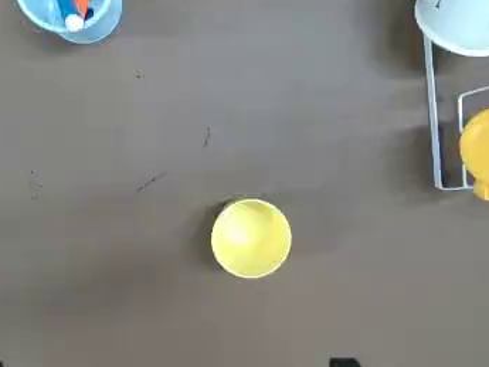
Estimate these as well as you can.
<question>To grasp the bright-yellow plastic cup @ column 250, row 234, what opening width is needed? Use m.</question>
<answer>0.08</answer>
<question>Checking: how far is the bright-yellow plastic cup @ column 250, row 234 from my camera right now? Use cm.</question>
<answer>54</answer>
